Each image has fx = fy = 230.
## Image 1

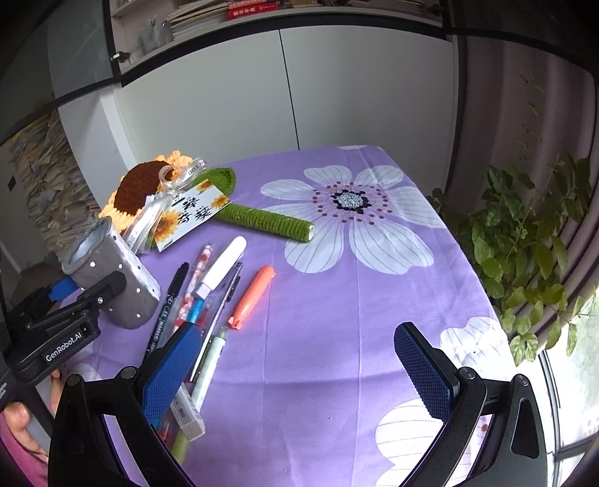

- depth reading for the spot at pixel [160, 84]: 0.433 m
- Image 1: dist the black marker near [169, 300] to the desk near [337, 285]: 0.166 m
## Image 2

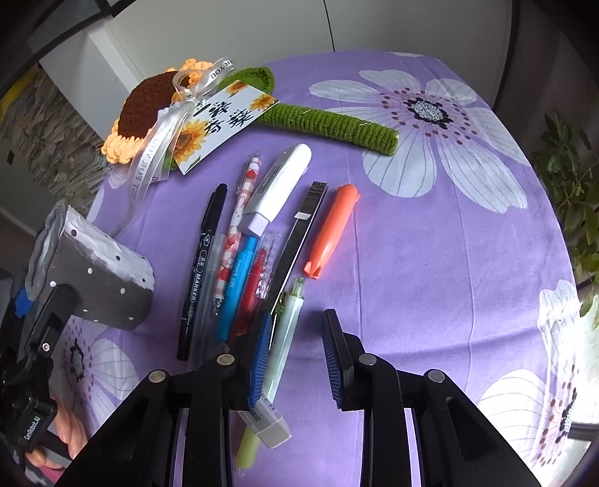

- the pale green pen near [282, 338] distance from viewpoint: 0.122 m
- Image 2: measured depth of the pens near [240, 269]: 0.143 m
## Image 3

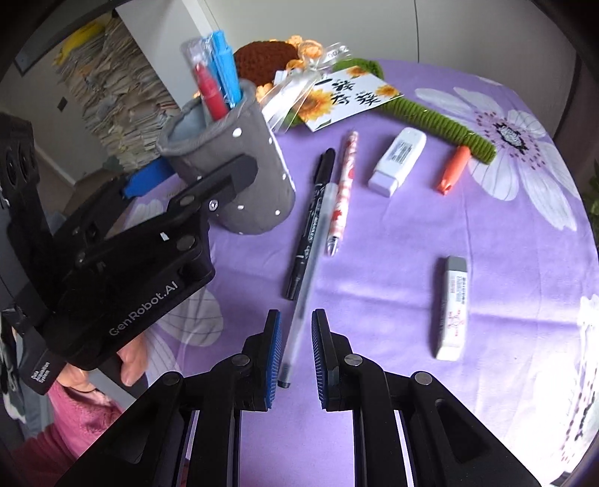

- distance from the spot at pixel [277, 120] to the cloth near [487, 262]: 0.217 m
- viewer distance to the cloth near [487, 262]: 0.123 m
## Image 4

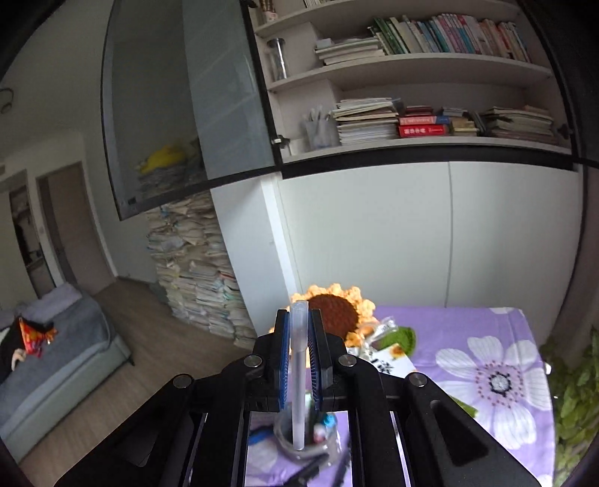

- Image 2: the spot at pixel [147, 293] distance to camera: 0.152 m
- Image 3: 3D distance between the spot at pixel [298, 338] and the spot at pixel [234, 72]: 0.156 m
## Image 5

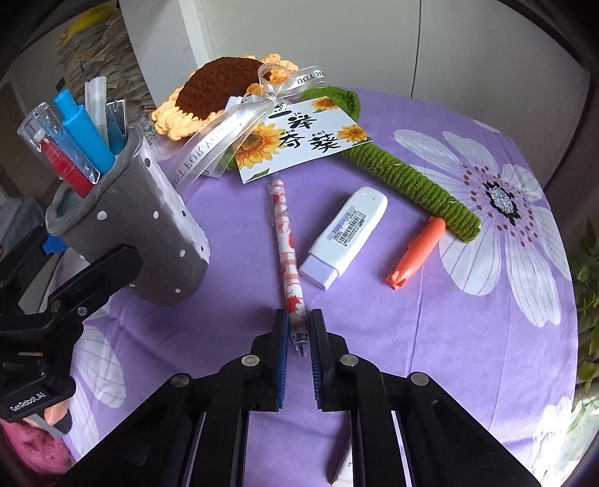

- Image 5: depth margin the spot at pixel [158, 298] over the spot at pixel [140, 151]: 0.050 m
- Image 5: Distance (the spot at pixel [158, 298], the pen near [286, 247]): 0.090 m
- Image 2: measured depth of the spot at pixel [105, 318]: 0.122 m
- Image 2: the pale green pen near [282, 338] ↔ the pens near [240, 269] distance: 0.051 m
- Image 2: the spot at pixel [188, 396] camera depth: 0.063 m
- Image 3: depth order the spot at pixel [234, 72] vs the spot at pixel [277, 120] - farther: the spot at pixel [277, 120]
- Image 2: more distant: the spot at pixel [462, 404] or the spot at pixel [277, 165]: the spot at pixel [277, 165]
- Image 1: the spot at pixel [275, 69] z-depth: 0.457 m
